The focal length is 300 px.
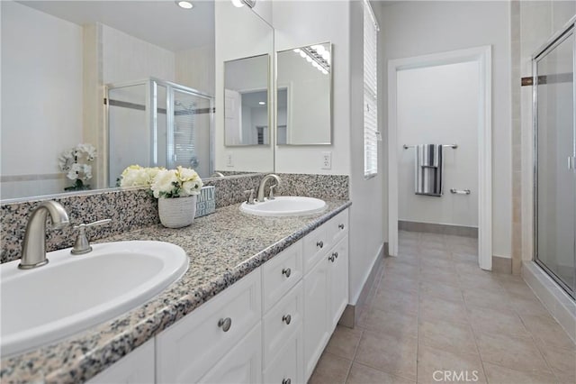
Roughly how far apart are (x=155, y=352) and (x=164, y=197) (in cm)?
67

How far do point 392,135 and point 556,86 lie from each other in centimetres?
131

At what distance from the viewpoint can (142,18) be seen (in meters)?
1.10

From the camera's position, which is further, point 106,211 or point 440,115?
point 440,115

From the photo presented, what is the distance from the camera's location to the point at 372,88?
2.60 metres

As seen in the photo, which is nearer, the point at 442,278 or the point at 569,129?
the point at 569,129

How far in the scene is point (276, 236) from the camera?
104 cm

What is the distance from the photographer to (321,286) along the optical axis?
4.66ft

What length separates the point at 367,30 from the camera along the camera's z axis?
243 centimetres

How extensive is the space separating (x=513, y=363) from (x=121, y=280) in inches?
74.6

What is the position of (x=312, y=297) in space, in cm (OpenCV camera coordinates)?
(11, 46, 132)

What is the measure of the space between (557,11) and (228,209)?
2969mm

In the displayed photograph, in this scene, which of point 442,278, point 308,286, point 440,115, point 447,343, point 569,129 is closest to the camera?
point 308,286

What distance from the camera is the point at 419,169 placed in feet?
14.1

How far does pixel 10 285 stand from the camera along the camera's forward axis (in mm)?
610

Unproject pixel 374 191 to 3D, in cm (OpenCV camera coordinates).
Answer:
(80, 0, 281)

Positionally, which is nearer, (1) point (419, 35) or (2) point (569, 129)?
(2) point (569, 129)

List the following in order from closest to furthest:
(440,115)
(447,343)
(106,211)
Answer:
(106,211) → (447,343) → (440,115)

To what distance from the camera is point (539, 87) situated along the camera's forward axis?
2.50 metres

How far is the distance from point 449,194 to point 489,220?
149 cm

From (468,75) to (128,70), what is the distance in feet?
14.4

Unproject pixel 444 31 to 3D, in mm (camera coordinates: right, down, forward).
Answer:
(1541, -1585, 2988)

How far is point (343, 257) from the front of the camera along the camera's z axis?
1.77 metres
